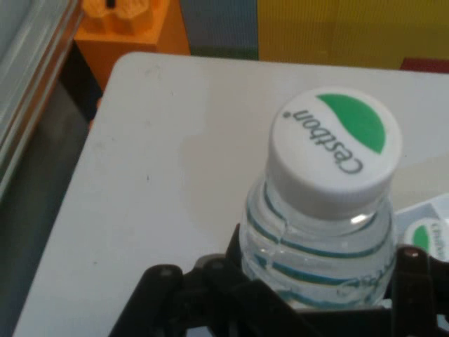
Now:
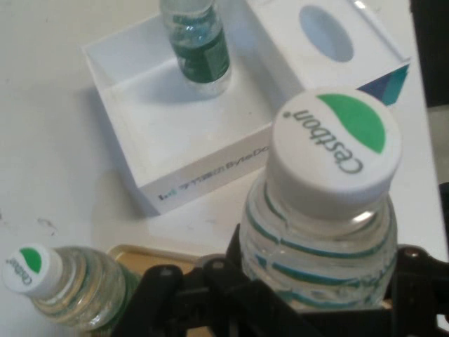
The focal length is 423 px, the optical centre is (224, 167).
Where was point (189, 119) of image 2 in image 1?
out of view
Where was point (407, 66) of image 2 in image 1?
out of view
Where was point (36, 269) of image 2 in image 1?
out of view
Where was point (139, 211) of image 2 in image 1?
out of view
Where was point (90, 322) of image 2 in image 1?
out of view
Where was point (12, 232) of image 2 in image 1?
out of view
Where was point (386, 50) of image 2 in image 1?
out of view
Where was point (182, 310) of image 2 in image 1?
moved
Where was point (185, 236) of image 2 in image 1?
out of view
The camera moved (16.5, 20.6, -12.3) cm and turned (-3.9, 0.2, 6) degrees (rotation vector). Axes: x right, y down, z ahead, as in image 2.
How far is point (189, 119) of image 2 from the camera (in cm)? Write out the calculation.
Match in image 1: out of view, so can't triangulate
Estimated depth ≈ 51.2 cm
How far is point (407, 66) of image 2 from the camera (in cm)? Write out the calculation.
Match in image 1: out of view, so can't triangulate
Estimated depth ≈ 42.6 cm
